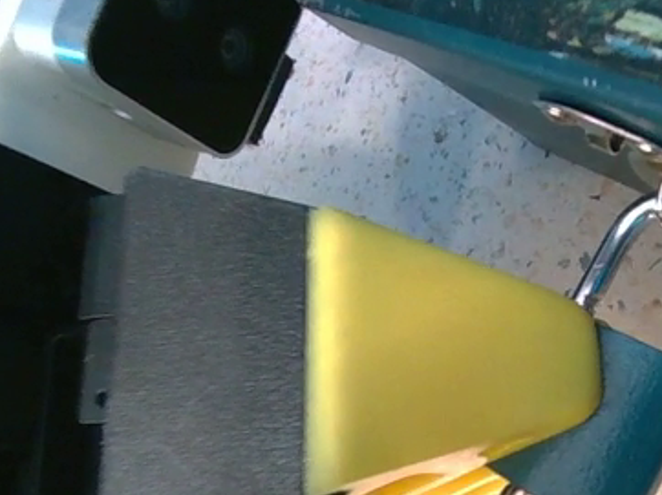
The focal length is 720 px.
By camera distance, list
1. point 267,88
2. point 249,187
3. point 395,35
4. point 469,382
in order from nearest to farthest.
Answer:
1. point 469,382
2. point 395,35
3. point 267,88
4. point 249,187

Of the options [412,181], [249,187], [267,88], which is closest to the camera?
[267,88]

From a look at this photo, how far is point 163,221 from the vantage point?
100 mm

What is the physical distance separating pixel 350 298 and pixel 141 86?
7.3cm

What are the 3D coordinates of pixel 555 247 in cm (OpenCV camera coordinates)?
(5.4, 0.0, 16.8)

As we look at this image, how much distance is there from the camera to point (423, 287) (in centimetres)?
8.5

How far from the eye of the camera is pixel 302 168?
0.274 metres

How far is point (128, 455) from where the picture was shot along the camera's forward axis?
91 mm

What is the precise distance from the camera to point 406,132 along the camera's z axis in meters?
0.229

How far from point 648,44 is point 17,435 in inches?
3.93

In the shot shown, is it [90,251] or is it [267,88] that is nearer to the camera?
[90,251]

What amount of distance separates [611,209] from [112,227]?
10.6 centimetres

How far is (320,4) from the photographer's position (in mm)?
131

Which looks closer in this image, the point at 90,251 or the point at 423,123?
the point at 90,251

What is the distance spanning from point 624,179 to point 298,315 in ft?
0.310

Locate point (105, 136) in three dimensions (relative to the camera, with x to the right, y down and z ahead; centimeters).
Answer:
(-4.3, -2.1, 14.7)

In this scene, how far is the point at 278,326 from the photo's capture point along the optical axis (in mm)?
84

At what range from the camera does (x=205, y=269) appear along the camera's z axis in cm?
9.3

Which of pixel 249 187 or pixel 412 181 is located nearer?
pixel 412 181

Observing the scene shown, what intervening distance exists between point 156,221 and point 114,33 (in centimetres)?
4.6

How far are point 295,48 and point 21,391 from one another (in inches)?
8.94

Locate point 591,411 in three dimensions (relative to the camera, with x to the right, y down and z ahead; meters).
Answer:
(0.033, 0.021, 0.086)

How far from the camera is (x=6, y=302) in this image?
0.109 metres
